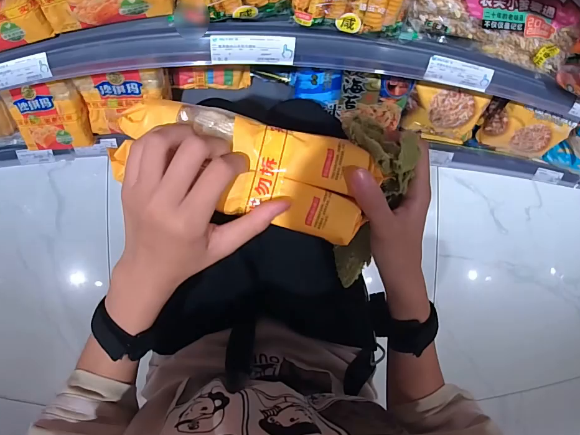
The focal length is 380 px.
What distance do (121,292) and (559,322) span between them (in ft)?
4.047

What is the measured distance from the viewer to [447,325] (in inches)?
36.52

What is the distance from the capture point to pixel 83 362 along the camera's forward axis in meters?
0.289

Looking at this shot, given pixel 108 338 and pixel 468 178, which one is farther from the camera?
pixel 468 178

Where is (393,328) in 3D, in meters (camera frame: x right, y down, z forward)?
(0.095, 0.099, 0.327)

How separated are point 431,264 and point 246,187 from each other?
76.6 centimetres

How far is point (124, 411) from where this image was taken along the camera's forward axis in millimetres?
294

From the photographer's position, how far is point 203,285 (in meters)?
0.456

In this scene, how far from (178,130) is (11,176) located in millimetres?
883

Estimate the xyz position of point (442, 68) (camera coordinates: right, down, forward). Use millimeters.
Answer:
(192, -191, 431)

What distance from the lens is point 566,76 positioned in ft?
1.311

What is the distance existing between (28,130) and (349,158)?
1.986 feet

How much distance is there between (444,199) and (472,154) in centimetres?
18.6

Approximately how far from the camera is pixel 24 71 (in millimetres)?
380

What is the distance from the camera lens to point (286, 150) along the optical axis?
0.266 m

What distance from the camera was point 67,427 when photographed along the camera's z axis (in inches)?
9.57

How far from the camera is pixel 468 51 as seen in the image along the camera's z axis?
407mm

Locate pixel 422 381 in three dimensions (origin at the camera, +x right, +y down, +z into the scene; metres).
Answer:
(0.132, 0.157, 0.333)

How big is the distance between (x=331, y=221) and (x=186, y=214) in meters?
0.102
